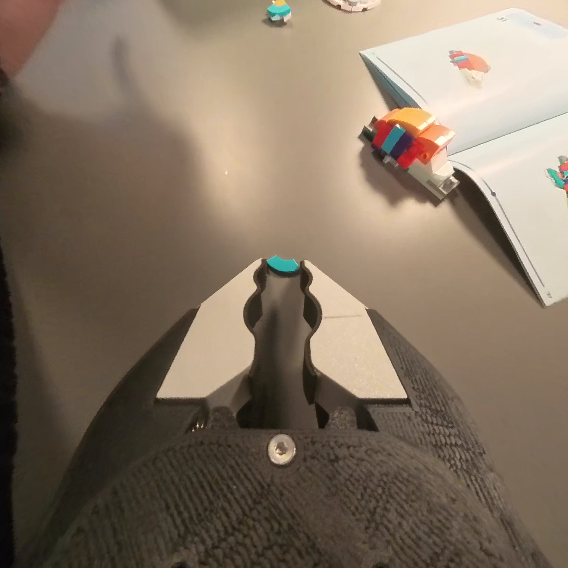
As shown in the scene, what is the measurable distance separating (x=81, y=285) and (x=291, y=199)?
14.7cm

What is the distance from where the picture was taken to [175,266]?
15.5cm

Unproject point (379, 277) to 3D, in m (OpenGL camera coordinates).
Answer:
(0.063, 0.004, -0.156)

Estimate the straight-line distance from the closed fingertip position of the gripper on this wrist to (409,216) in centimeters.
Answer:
9.7

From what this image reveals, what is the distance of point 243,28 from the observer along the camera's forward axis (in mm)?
218

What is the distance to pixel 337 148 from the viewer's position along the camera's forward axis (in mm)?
184

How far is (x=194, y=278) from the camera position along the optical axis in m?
0.15

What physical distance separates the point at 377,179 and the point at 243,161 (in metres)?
0.10

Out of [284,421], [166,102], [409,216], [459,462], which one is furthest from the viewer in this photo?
[166,102]

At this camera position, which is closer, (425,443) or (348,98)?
(425,443)

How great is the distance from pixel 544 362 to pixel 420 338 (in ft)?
0.24

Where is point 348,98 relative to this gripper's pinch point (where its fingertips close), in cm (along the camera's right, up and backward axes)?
(5.4, 14.0, -4.4)

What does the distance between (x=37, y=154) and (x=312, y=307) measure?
0.23 m

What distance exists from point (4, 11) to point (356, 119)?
0.33 m

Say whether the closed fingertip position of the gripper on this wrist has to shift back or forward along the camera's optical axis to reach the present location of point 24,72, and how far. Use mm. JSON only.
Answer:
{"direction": "forward", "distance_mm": 44}

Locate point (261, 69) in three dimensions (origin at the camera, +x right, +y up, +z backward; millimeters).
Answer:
(-20, 185, -205)

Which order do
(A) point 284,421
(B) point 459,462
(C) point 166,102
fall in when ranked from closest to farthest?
(B) point 459,462, (A) point 284,421, (C) point 166,102

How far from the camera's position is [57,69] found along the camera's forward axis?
19.9cm

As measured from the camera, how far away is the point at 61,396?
0.13 metres

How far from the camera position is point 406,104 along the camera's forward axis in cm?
19.0

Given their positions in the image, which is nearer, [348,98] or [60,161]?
[60,161]

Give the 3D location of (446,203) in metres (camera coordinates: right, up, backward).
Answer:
(0.117, 0.058, -0.172)

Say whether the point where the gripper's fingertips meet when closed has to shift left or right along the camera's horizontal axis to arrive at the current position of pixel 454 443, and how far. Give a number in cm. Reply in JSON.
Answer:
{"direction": "right", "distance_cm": 3.9}

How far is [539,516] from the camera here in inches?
4.80

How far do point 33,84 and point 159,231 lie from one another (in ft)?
0.58

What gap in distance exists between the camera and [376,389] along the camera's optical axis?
6.6cm
